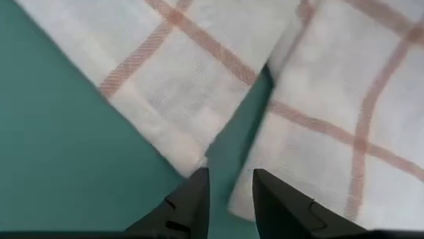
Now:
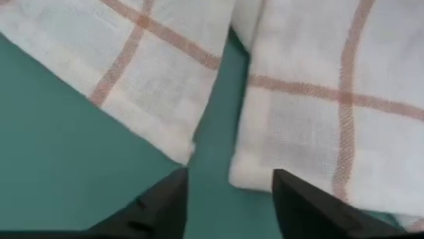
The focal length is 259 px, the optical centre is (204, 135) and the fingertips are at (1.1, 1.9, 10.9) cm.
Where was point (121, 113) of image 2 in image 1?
[131, 110]
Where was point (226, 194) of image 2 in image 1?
[223, 222]
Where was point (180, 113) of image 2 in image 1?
[198, 122]
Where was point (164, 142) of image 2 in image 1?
[173, 152]
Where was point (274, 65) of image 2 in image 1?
[298, 97]
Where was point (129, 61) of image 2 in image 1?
[150, 55]
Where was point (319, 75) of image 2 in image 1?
[339, 116]
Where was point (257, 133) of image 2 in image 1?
[269, 161]
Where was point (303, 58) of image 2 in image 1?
[326, 96]
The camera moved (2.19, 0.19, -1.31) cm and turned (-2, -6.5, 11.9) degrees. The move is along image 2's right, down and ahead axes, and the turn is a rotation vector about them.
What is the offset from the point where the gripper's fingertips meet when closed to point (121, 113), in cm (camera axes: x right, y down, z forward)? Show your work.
Match in image 1: (131, 110)
Lens distortion: small
With the camera's turn undone = (131, 110) rotated by (2, 6.5, -11.9) degrees = (157, 114)
Disparity in x = 157 − 121 = 36 px
Pixels from centre = 157 − 204 = -47 px
Depth = (focal length × move right − pixels from centre × move ahead) ÷ disparity = (259 × 2.19 − (-47) × (-1.31)) ÷ 36 = (567.21 − 61.57) ÷ 36 = 505.64 ÷ 36 = 14.0 cm
Right of the camera = (x − centre x) × depth ÷ focal length = (121 − 204) × 14.0 ÷ 259 = -4.5 cm
Down from the camera = (y − centre y) × depth ÷ focal length = (113 − 135) × 14.0 ÷ 259 = -1.2 cm
From the fingertips = (right, down, depth) − fingertips = (-4.5, -1.2, 14.0) − (1.1, 1.9, 10.9) = (-5.6, -3.1, 3.1) cm
Would the fingertips close on that exact spot? no
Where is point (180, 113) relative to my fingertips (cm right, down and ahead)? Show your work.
Match in image 1: (198, 122)
Lens distortion: small
With the camera's turn undone = (198, 122) rotated by (2, 6.5, -11.9) degrees = (224, 111)
Disparity in x = 224 − 180 = 44 px
Pixels from centre = 224 − 204 = 20 px
Depth = (focal length × move right − pixels from centre × move ahead) ÷ disparity = (259 × 2.19 − 20 × (-1.31)) ÷ 44 = (567.21 − (-26.2)) ÷ 44 = 593.41 ÷ 44 = 13.5 cm
Right of the camera = (x − centre x) × depth ÷ focal length = (180 − 204) × 13.5 ÷ 259 = -1.3 cm
Down from the camera = (y − centre y) × depth ÷ focal length = (113 − 135) × 13.5 ÷ 259 = -1.1 cm
From the fingertips = (right, down, depth) − fingertips = (-1.3, -1.1, 13.5) − (1.1, 1.9, 10.9) = (-2.4, -3.0, 2.6) cm
Would the fingertips close on that exact spot? no
